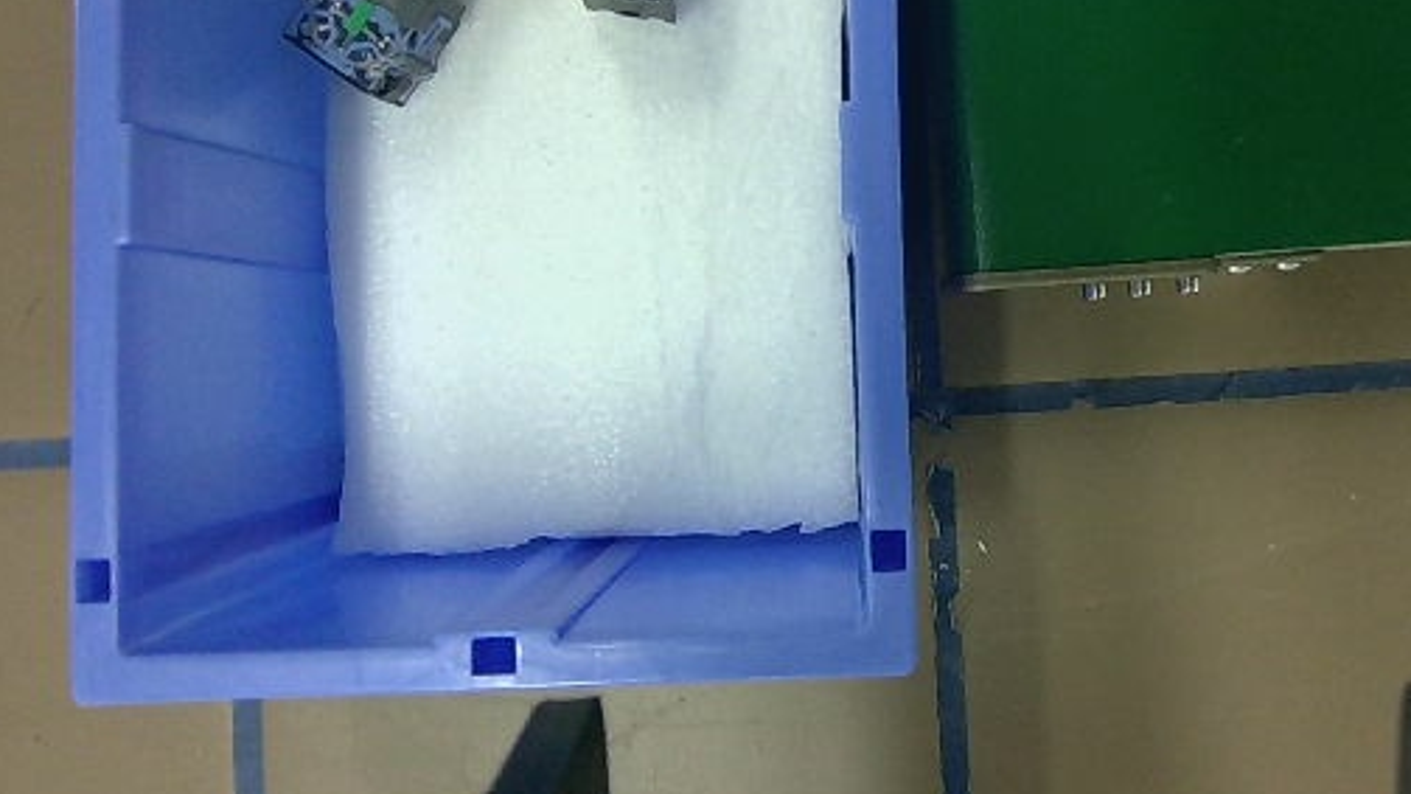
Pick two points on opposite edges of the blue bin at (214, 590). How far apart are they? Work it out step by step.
Actual size ≈ 20.6 cm
Opposite edges: (78, 152), (896, 127)
Apparent size = √((896 - 78)² + (152 - 127)²) = 818 px
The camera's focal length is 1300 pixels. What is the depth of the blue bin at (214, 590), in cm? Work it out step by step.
Depth = focal length · actual size / apparent size = 1300 · 20.6 / 818 = 32.7 cm
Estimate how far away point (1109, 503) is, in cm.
45.0
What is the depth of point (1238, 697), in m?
0.448
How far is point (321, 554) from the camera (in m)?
0.394
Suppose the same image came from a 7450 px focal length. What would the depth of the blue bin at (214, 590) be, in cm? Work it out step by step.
Depth = focal length · actual size / apparent size = 7450 · 20.6 / 818 = 187.6 cm
